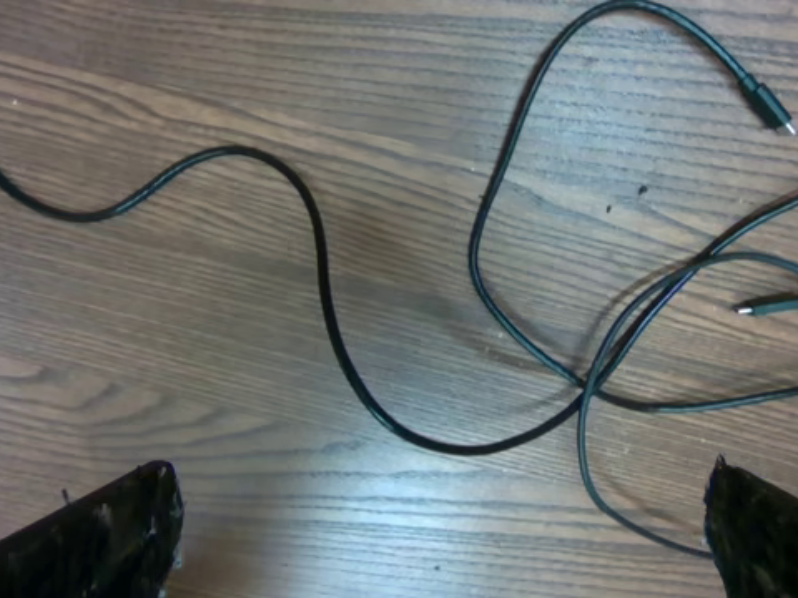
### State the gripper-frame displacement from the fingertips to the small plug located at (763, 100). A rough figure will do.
right 6 inches / up 2 inches / forward 8 inches

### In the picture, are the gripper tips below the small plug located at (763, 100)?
yes

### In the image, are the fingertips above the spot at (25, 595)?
yes

